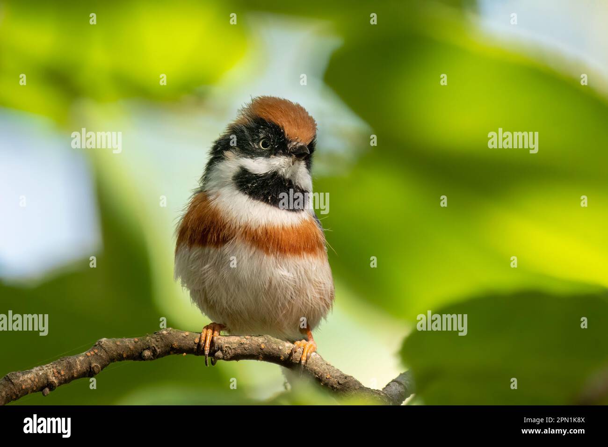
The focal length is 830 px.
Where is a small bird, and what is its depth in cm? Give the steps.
Pixel: (258, 231)
Endpoints: (255, 333), (262, 96)
Apparent span = √((262 − 255)² + (333 − 96)²) = 237 px
Real span ≈ 6.3 cm
Depth = focal length × real span / apparent span = 830 × 6.3 / 237 = 22.1 cm
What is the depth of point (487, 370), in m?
0.16
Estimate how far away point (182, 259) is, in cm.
22.6
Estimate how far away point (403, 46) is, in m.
0.18
